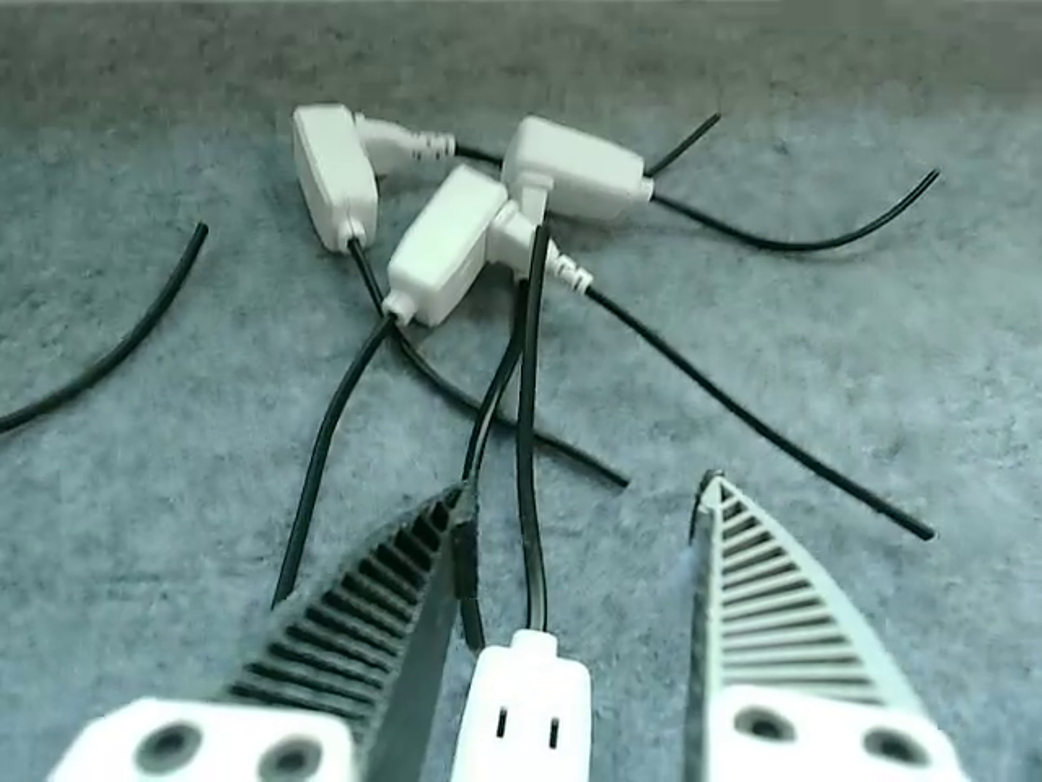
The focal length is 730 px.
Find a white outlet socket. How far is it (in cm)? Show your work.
Pixel: (525, 727)
Endpoints: (466, 705), (590, 705)
Size in pixels = 590 − 466 = 124 px
Actual size ≈ 2.9 cm
Depth = focal length × actual size / size in pixels = 730 × 2.9 / 124 = 17.1 cm
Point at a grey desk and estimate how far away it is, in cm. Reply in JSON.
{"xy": [914, 328], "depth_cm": 28.0}
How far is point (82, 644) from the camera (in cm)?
18.8
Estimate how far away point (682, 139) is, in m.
0.330
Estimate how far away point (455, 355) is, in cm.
25.1
